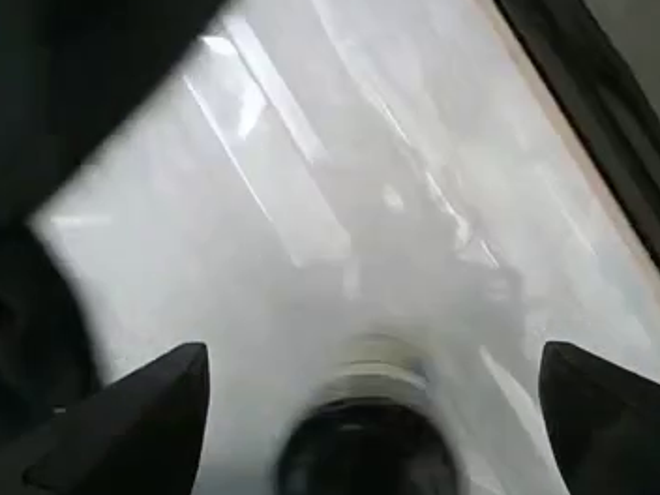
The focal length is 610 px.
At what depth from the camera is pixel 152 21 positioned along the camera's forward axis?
0.239 m

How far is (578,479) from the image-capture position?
0.092 m

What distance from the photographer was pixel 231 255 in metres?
0.248

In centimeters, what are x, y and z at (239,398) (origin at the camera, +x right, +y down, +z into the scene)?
(-3.7, 6.2, 24.8)

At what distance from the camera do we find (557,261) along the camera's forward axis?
0.238 m

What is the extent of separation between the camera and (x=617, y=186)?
23.7cm

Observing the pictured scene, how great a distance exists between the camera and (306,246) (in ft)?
0.805

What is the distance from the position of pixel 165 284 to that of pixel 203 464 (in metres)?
0.077

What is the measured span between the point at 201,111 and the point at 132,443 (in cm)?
19.4

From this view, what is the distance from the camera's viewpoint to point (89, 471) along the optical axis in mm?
63

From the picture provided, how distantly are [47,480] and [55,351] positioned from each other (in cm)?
19.9

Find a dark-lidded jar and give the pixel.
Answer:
(366, 484)

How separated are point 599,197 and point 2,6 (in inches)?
9.47

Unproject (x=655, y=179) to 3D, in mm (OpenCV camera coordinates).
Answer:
(125, -26, 234)

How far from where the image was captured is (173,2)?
0.789 ft
